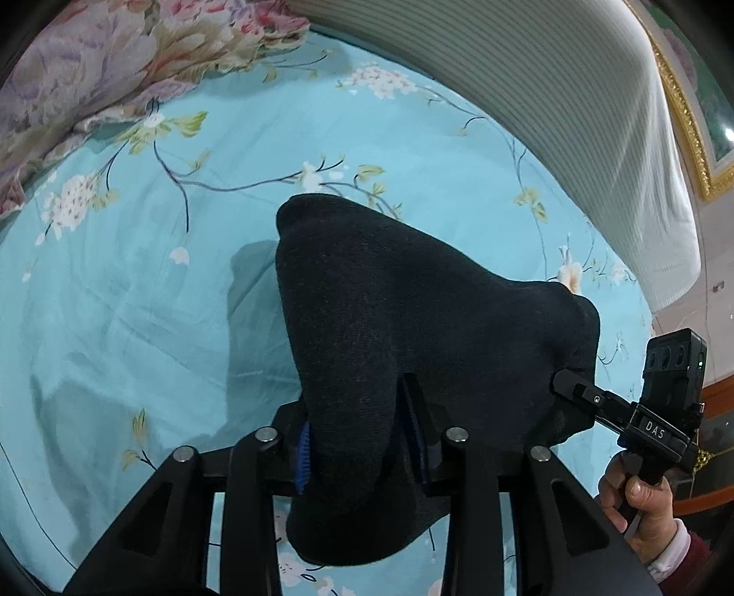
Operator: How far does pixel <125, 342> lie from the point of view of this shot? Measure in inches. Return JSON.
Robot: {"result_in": 4.6}
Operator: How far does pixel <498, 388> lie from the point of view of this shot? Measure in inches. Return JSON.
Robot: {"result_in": 6.2}
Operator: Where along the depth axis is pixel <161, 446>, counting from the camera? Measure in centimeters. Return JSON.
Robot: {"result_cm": 11.2}
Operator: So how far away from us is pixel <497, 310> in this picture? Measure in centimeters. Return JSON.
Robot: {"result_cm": 15.5}
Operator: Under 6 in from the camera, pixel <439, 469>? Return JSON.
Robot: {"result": true}
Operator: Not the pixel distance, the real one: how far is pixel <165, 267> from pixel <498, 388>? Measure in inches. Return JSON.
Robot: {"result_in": 8.5}
